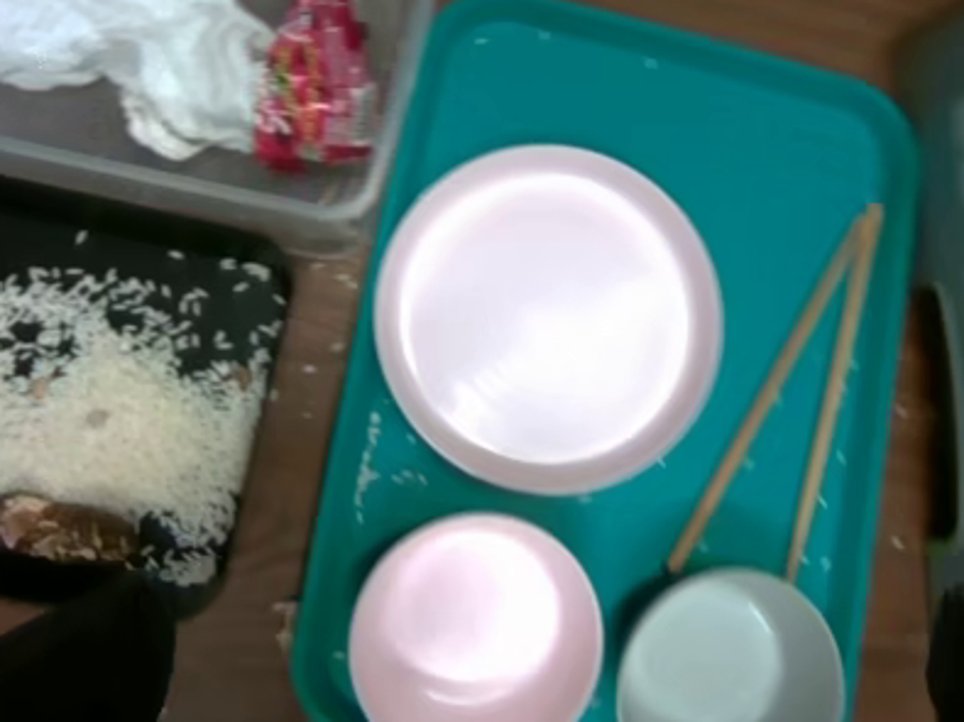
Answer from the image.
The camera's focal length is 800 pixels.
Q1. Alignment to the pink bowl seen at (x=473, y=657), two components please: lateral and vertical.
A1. 4.2 centimetres to the left / 25.4 centimetres down

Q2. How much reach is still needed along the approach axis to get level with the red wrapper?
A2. 33.7 centimetres

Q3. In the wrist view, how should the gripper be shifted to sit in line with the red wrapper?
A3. 11.9 centimetres to the left / 0.5 centimetres up

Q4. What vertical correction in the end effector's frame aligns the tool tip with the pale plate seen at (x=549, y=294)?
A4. 10.3 centimetres down

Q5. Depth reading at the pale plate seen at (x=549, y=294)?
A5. 44.1 centimetres

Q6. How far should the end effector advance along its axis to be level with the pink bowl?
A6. 22.0 centimetres

